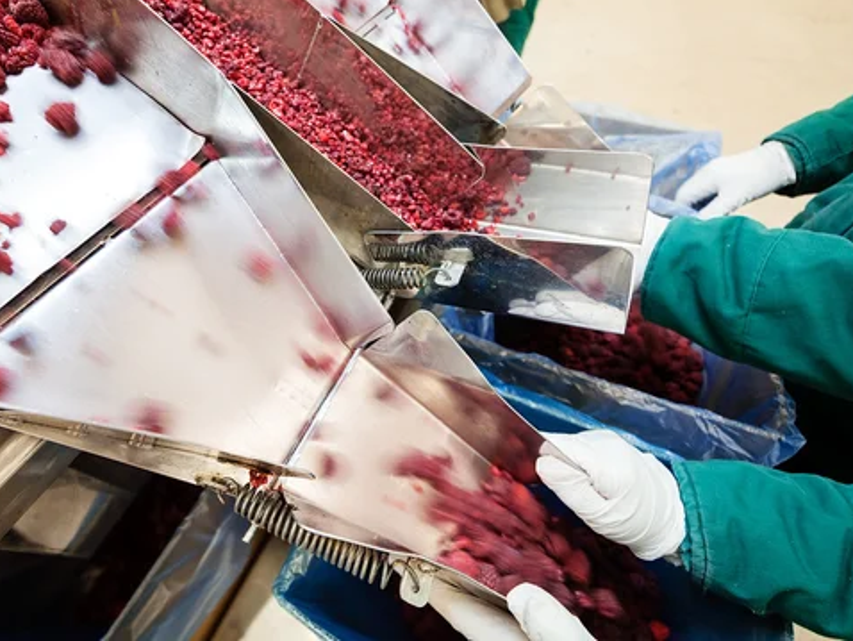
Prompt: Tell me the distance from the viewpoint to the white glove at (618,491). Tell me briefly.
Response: Estimated at 48.2 cm.

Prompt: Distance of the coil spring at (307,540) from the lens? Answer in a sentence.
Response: It's about 47.6 cm away.

